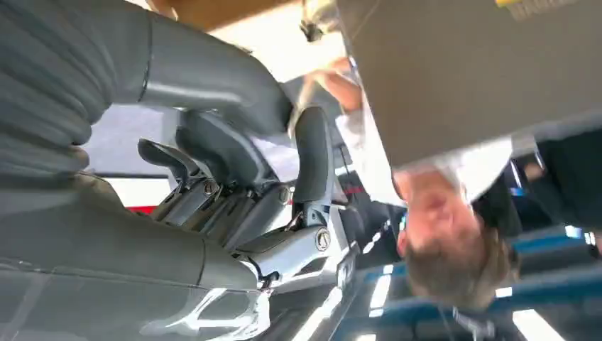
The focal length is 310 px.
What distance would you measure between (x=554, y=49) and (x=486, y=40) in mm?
52

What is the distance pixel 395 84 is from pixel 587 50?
0.493 ft

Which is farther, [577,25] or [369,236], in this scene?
[369,236]

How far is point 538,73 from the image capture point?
25.5 cm

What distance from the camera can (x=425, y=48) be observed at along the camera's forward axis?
0.295 meters

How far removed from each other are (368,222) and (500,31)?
17.634 ft

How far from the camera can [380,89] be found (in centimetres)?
29.9

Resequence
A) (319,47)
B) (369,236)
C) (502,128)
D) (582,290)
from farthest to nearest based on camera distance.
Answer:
1. (369,236)
2. (582,290)
3. (319,47)
4. (502,128)

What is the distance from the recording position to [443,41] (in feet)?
0.957

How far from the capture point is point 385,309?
364.7 cm

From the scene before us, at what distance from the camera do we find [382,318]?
361.9 cm

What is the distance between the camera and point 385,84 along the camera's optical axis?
0.980ft

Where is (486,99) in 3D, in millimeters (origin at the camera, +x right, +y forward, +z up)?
(160, 263, 63)

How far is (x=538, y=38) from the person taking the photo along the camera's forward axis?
0.866ft

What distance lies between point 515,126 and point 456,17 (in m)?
0.123

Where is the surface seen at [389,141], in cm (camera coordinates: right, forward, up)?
(8.0, 28.1, 2.9)

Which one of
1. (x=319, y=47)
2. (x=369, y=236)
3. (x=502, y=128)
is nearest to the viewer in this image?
(x=502, y=128)

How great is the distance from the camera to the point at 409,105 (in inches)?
11.19

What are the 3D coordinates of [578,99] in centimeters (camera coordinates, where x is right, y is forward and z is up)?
(21.9, 24.0, 5.8)

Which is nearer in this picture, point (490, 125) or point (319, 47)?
point (490, 125)

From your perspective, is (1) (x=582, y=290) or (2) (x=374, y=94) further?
(1) (x=582, y=290)

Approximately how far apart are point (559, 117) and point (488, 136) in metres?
0.052
